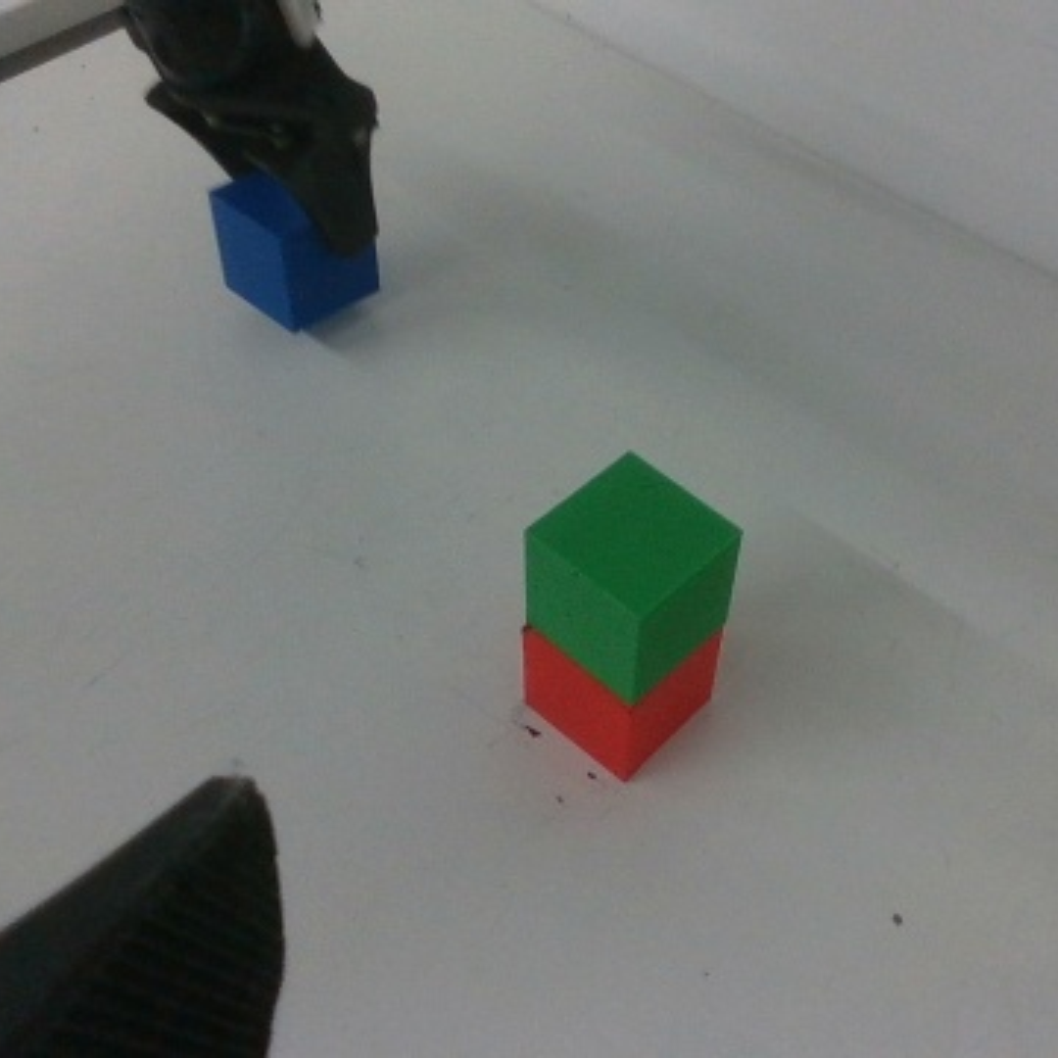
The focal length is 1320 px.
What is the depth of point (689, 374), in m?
0.632
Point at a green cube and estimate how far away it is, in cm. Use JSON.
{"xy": [633, 553], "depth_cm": 41.1}
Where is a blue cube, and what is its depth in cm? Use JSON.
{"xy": [280, 265], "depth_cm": 59.0}
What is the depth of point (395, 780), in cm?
48.1
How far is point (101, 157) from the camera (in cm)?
70.4
